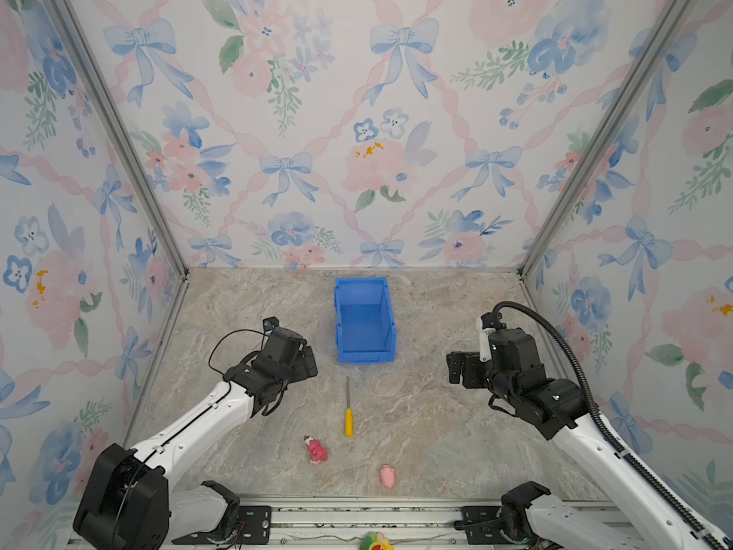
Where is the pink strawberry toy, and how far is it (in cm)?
(317, 453), 81.8 cm
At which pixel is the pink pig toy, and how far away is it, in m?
(387, 473), 0.808 m
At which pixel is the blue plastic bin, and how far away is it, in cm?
(356, 305), 112.7 cm
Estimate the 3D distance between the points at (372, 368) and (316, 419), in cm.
20.9
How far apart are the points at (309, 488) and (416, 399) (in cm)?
34.2
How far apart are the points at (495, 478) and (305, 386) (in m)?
0.498
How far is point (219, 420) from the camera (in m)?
0.513
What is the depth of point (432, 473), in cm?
82.5
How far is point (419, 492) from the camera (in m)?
0.802
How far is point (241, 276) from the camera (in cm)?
121.1
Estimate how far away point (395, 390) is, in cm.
95.5
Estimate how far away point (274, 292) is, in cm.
116.4
